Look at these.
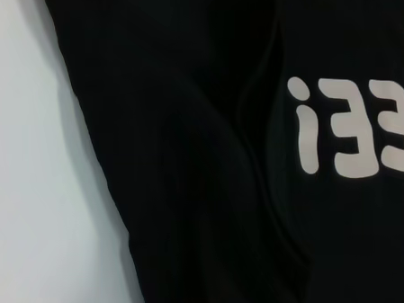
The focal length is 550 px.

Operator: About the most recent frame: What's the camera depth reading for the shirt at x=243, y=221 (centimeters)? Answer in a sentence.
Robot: By my estimate, the shirt at x=243, y=221 is 20.8 cm from the camera.
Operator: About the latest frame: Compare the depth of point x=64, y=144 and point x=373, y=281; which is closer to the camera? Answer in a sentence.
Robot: Of point x=64, y=144 and point x=373, y=281, the lower depth value goes to point x=64, y=144.
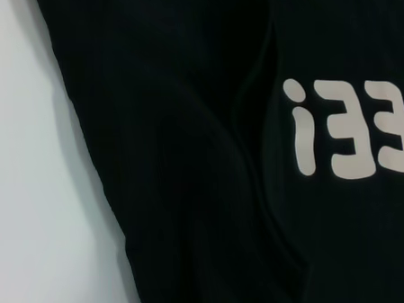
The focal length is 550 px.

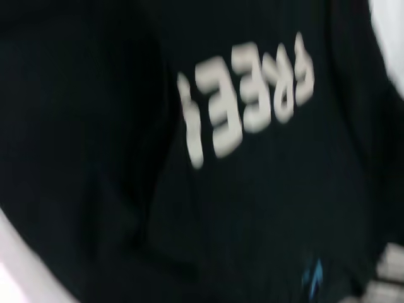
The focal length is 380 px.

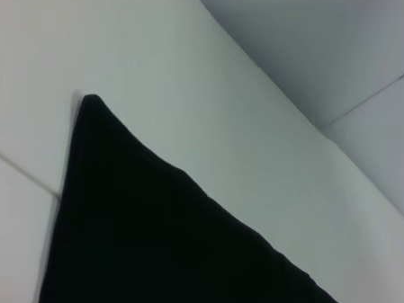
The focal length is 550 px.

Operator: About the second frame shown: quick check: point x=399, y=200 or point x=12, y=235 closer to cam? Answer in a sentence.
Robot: Of point x=399, y=200 and point x=12, y=235, the lower depth value goes to point x=12, y=235.
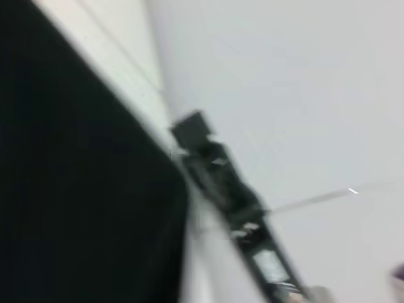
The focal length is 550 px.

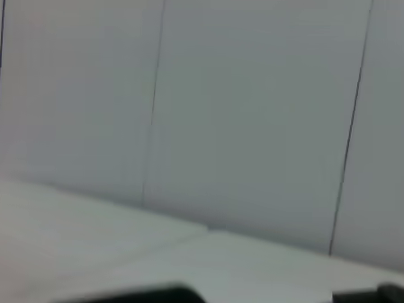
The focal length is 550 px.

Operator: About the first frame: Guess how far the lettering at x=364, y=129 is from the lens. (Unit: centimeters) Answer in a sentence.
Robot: From where the picture was taken, the lettering at x=364, y=129 is about 30.2 cm away.
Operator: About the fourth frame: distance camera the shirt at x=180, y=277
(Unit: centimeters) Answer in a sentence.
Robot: The distance between the lens and the shirt at x=180, y=277 is 37.1 cm.
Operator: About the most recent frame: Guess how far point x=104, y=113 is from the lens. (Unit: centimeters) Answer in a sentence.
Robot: The camera's distance to point x=104, y=113 comes out to 108.2 cm.
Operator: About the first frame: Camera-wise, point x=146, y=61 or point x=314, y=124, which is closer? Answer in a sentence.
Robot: Comparing how far point x=146, y=61 and point x=314, y=124 are from the camera, the nearer is point x=146, y=61.
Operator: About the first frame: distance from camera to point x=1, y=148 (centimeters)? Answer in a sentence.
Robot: The camera sees point x=1, y=148 at a depth of 18.7 cm.
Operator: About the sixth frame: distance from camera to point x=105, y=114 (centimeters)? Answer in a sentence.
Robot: By my estimate, point x=105, y=114 is 108.1 cm from the camera.
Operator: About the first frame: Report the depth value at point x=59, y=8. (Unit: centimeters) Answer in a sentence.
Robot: Measured from the camera, point x=59, y=8 is 21.2 cm away.
